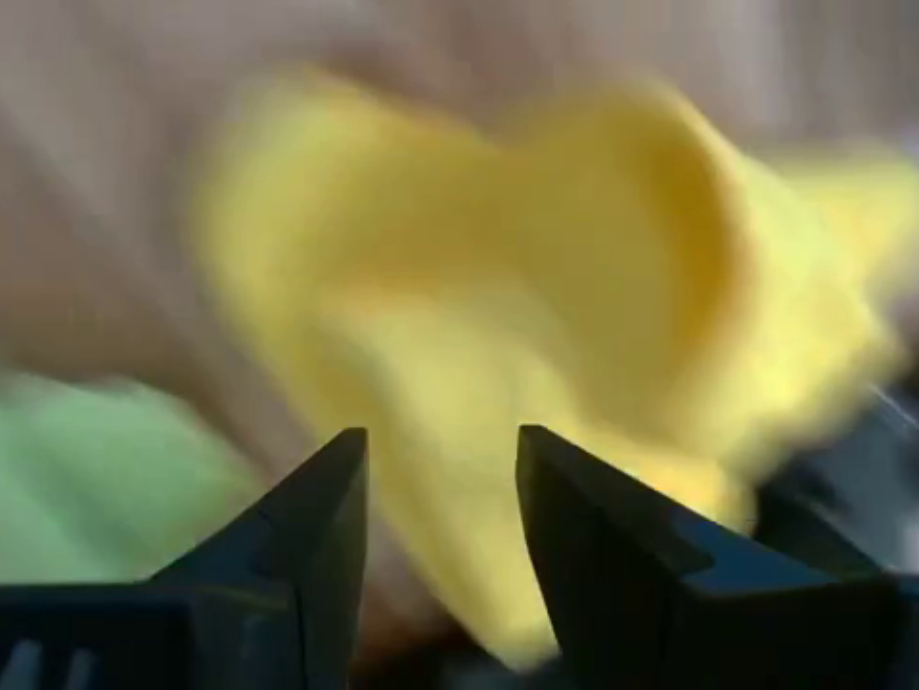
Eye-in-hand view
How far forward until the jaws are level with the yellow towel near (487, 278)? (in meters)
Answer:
0.08m
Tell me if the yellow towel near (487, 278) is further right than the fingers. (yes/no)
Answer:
Yes
